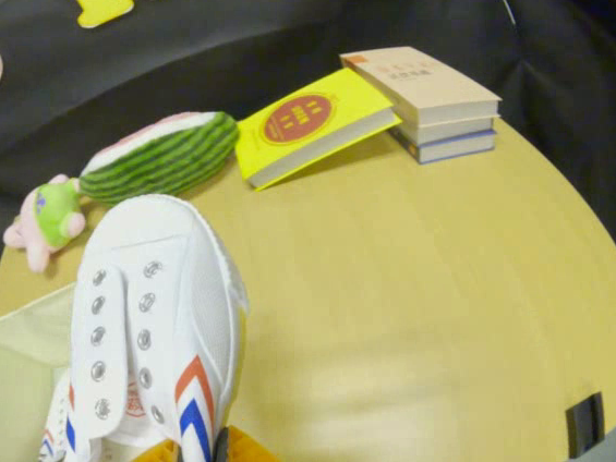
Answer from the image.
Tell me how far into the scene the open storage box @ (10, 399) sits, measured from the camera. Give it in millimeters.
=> 258
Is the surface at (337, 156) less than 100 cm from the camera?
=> Yes.
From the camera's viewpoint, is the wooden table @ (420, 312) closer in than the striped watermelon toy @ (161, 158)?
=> Yes.
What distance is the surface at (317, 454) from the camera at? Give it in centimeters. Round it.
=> 29
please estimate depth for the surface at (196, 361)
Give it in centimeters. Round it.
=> 12
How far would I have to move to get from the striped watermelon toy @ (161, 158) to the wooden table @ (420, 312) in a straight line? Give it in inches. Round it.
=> 17
